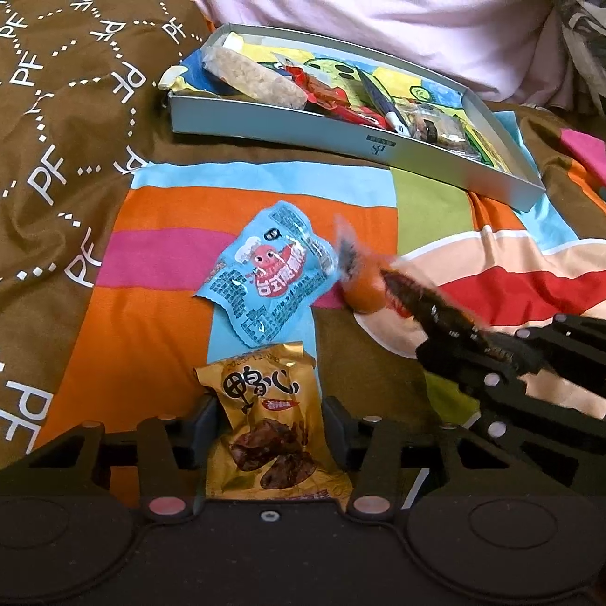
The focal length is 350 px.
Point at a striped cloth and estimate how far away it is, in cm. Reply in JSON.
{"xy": [154, 299], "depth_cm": 18.7}
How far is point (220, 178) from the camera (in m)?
0.23
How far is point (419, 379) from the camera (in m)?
0.19
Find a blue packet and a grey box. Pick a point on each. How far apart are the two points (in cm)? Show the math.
Blue packet: pixel (266, 275), depth ≈ 19.7 cm
Grey box: pixel (360, 140), depth ≈ 23.8 cm
Offset in the image plane ≈ 13.5 cm
Depth offset = 23.8 − 19.7 = 4.1 cm
Total distance = √(offset in the image plane² + depth offset²) = √(13.5² + 4.1²) = 14.1 cm
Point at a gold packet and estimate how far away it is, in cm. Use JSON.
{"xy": [266, 420], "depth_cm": 14.6}
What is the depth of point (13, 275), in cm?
14.1
